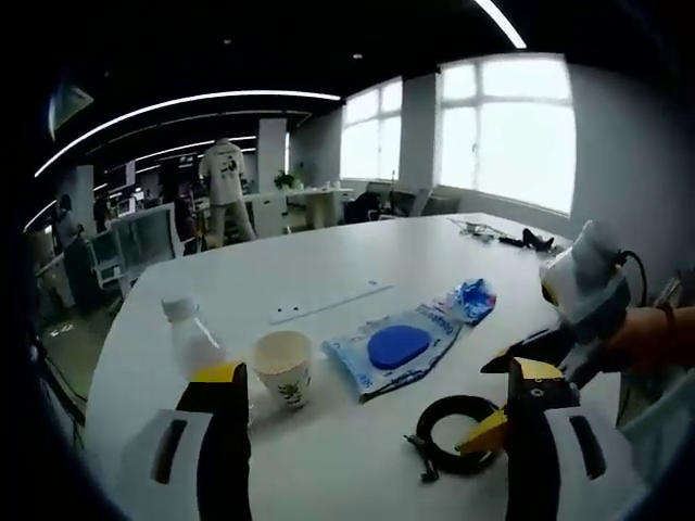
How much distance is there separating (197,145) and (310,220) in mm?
4097

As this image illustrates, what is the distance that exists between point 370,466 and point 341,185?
15.029 feet

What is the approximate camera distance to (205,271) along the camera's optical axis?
0.581 metres

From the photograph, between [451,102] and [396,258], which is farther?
[451,102]

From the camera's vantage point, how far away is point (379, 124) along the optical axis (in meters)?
3.226

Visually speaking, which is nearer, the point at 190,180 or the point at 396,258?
the point at 396,258

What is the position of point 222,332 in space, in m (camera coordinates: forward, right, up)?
(0.348, -0.272, -0.119)

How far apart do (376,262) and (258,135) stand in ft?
17.600

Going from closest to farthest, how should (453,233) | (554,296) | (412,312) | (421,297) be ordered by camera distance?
(554,296), (412,312), (421,297), (453,233)

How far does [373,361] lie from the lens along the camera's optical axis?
309mm

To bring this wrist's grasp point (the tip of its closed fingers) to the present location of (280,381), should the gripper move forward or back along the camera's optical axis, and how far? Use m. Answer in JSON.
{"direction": "forward", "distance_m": 0.079}

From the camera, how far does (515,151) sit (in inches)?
71.01

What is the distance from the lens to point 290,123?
5.013m

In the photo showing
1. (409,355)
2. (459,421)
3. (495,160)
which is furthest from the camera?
(495,160)

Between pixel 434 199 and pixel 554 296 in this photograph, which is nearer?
pixel 554 296

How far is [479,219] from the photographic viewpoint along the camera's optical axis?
1478 millimetres

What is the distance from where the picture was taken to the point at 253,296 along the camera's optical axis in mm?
472

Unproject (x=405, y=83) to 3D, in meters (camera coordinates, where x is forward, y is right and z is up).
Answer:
(2.510, 0.513, 2.679)

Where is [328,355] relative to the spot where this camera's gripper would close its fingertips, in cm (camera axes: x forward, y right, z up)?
(20.6, -6.1, -8.3)

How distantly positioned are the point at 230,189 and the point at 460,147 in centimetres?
263.6

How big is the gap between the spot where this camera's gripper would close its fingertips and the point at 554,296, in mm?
149

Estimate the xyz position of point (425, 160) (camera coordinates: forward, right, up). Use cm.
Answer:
(267.9, 70.8, 138.9)

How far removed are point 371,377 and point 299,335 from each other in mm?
113

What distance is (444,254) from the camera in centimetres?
76.7

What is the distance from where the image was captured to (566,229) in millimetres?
1551

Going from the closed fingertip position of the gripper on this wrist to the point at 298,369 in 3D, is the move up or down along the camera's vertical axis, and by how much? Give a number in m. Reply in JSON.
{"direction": "down", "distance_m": 0.054}

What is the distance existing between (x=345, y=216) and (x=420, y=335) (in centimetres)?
255.9
